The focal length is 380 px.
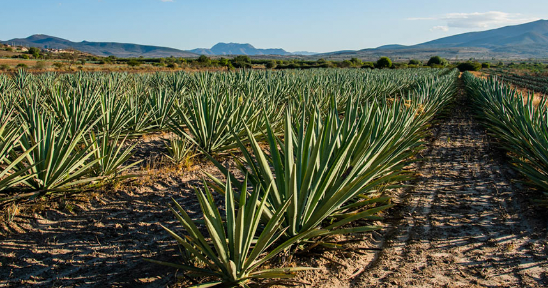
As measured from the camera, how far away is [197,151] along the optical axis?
570 centimetres

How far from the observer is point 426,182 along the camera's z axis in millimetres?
4869

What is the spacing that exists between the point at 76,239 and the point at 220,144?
277 centimetres

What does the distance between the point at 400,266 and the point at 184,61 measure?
2144 inches

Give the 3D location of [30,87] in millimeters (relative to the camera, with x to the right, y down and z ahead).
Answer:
(-5073, -1183, 7612)

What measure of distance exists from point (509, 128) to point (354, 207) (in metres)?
4.22

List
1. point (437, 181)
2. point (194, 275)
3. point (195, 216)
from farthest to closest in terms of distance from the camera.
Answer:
point (437, 181) > point (195, 216) > point (194, 275)

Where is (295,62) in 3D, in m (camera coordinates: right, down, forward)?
(4.01, -15.71, 73.19)

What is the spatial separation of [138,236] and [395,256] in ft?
6.59

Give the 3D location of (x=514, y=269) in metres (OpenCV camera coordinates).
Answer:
(1.63, 0.85, 2.77)

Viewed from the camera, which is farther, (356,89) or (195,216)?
(356,89)

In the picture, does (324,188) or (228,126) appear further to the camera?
(228,126)

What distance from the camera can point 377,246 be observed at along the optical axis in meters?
3.07

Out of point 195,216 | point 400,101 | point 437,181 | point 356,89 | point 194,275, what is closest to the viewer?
point 194,275

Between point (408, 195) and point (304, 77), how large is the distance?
31.3ft

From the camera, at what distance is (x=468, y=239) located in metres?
3.25

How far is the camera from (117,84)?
9822 mm

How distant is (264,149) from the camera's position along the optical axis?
5700 millimetres

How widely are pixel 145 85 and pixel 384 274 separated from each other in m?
9.01

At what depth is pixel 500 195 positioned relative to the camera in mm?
4369

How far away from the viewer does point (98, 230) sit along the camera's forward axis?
3229mm

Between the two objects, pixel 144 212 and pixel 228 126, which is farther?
pixel 228 126

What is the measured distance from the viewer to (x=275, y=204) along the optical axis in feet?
9.10
